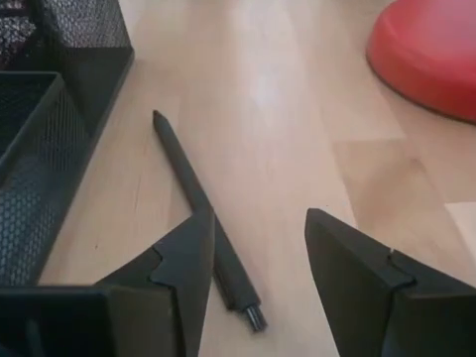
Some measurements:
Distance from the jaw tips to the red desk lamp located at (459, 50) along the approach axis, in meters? 0.124 m
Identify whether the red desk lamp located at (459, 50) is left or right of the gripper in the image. Right
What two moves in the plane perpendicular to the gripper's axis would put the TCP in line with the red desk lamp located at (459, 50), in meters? 0.135 m to the right and 0.061 m up
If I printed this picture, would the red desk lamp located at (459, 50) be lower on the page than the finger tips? No
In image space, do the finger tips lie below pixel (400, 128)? Yes
